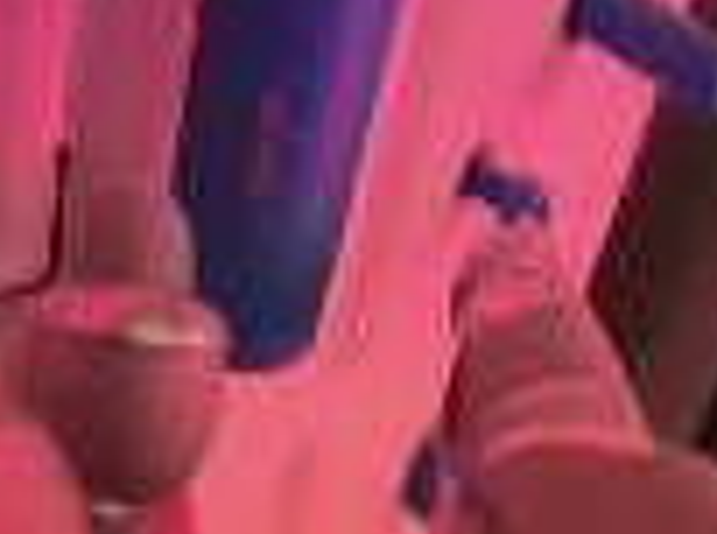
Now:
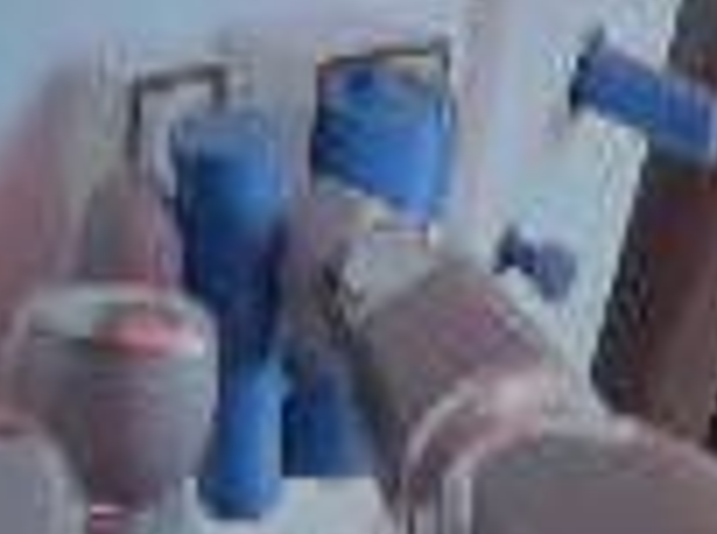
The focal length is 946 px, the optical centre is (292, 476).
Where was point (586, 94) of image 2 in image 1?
[585, 21]
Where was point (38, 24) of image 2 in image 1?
out of view
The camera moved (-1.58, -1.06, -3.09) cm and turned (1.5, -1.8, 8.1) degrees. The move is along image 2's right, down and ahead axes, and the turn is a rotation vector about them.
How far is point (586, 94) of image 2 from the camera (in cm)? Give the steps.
In image 1: (585, 21)
Lens distortion: too large to triangulate
Depth ≈ 25.4 cm
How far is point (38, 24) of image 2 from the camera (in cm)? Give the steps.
In image 1: out of view, so can't triangulate
Depth ≈ 12.6 cm
